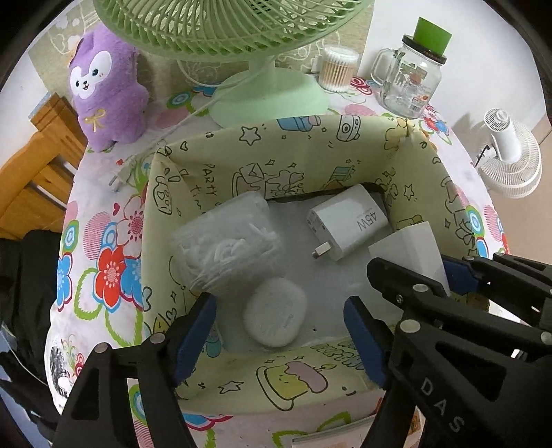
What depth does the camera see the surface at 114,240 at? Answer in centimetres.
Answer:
19.4 centimetres.
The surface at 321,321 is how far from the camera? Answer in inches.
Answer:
6.5 inches.
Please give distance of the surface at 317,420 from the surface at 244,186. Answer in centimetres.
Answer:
21.8 centimetres.
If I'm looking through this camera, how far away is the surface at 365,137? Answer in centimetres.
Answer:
13.0 centimetres.
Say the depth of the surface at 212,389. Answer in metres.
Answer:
0.084 metres.
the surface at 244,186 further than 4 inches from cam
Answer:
Yes.
